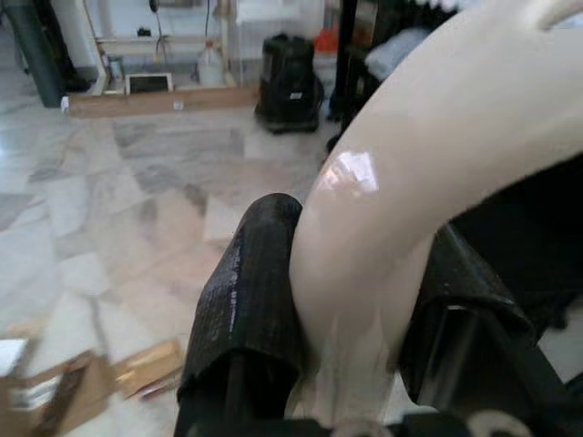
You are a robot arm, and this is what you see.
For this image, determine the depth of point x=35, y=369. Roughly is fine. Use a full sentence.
The depth of point x=35, y=369 is 84cm.
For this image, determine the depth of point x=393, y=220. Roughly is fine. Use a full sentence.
The depth of point x=393, y=220 is 7cm.
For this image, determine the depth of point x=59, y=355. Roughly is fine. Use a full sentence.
The depth of point x=59, y=355 is 87cm.
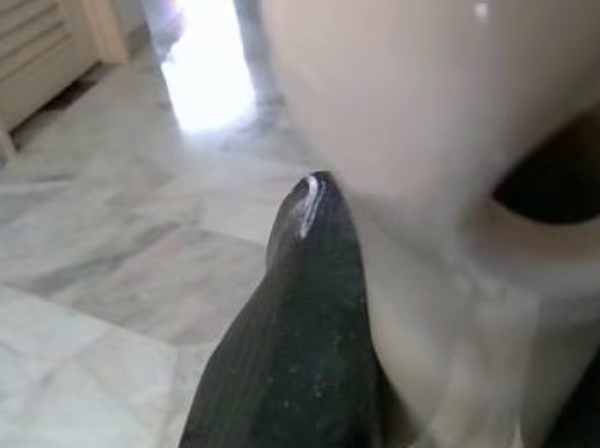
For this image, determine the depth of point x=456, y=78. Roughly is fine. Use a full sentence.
The depth of point x=456, y=78 is 5cm.
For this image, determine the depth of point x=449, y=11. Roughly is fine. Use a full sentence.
The depth of point x=449, y=11 is 5cm.
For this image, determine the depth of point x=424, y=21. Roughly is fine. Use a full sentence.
The depth of point x=424, y=21 is 5cm.
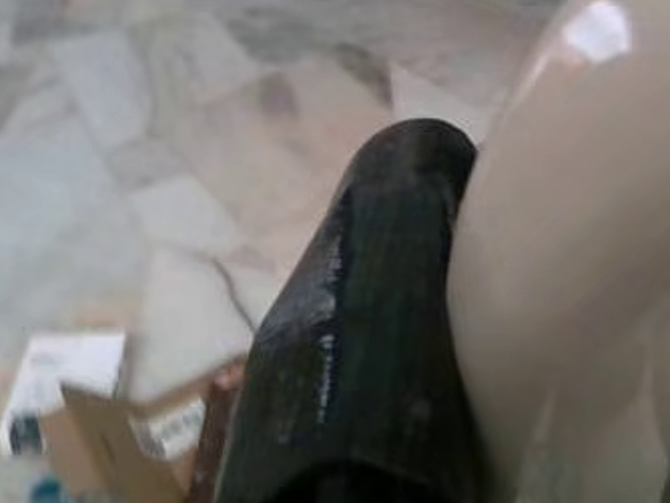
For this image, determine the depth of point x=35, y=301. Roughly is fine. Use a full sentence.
The depth of point x=35, y=301 is 110cm.
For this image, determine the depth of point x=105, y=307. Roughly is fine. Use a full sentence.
The depth of point x=105, y=307 is 108cm.
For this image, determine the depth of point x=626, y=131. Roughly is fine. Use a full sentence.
The depth of point x=626, y=131 is 7cm.
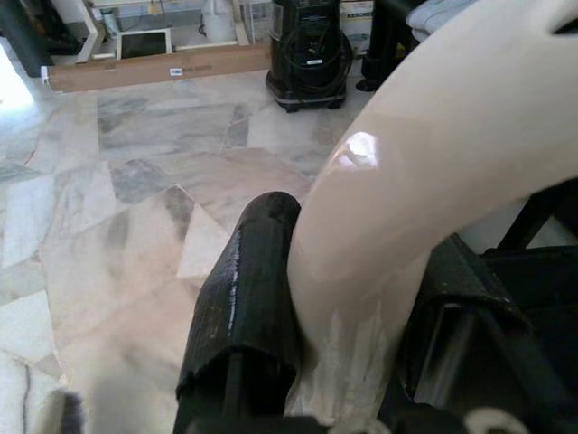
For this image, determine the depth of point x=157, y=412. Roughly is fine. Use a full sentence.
The depth of point x=157, y=412 is 71cm.
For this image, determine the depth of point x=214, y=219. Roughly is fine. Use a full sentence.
The depth of point x=214, y=219 is 105cm.
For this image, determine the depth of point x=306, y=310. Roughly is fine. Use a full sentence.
The depth of point x=306, y=310 is 7cm.
